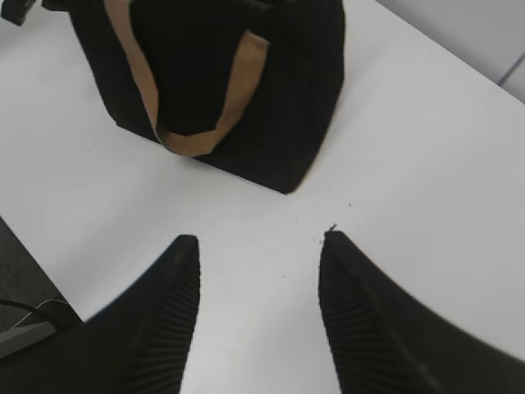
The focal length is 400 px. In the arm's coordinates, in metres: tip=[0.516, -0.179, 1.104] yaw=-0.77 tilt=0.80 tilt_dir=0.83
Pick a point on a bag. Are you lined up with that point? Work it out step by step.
Bag: pixel (239, 82)
Where the gripper would land, going straight down: (262, 320)
Offset right in the picture ≈ -0.020 m
Offset up in the picture ≈ 0.203 m
Picture right, in the arm's axes = (cos(yaw), sin(yaw)) = (cos(-0.77), sin(-0.77)) = (0.718, -0.696)
Picture up, in the arm's axes = (-sin(yaw), cos(yaw)) = (0.696, 0.718)
Move = offset right * picture right + offset up * picture up = -0.020 * (0.718, -0.696) + 0.203 * (0.696, 0.718) = (0.127, 0.160) m
Target = tip + move = (0.516, -0.179) + (0.127, 0.160) = (0.643, -0.019) m
Length of the move = sqrt(0.127^2 + 0.160^2) = 0.204 m
Lined up (within 0.02 m)? 0.204 >= 0.02, so no
